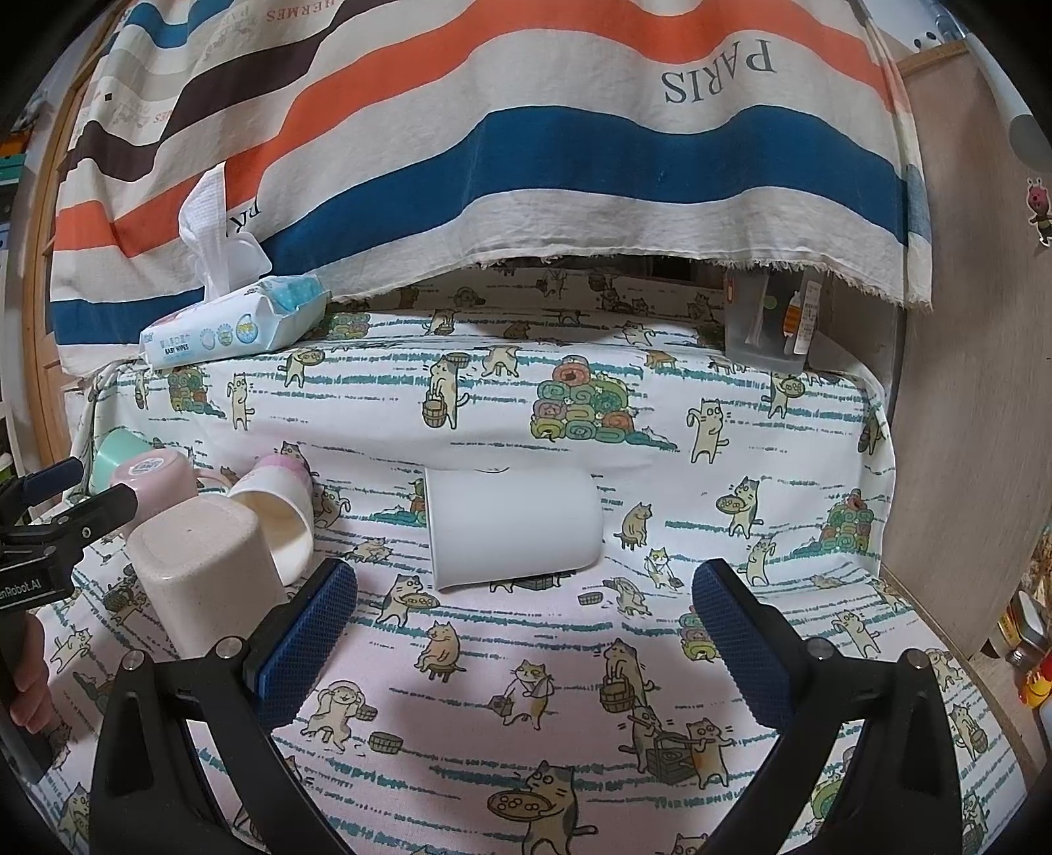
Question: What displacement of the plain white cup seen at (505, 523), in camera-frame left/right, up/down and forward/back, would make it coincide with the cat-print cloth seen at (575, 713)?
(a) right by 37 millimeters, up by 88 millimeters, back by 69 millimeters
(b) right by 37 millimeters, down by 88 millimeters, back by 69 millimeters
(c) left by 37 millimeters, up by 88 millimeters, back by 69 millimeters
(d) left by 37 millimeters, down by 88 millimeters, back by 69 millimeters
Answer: b

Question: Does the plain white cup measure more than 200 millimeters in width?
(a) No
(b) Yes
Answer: a

